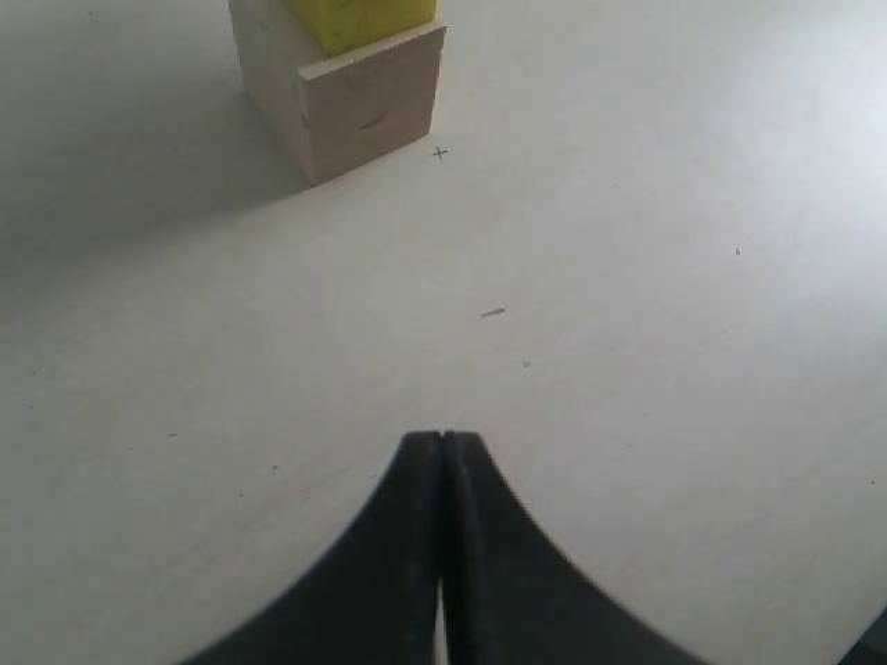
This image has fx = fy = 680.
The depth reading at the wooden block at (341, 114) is 34 centimetres.
